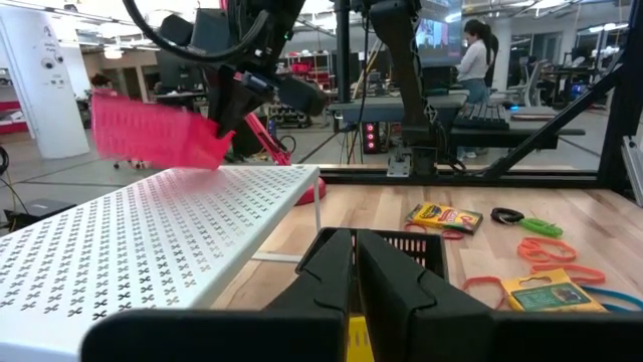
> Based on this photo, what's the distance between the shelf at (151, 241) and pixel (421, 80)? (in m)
0.577 metres.
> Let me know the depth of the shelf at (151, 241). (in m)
0.244 metres.
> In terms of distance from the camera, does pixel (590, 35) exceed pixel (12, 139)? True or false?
False.
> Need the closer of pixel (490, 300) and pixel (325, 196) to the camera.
Pixel (490, 300).
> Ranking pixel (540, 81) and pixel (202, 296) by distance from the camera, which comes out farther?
Pixel (540, 81).
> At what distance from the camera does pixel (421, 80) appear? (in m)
0.650 metres.
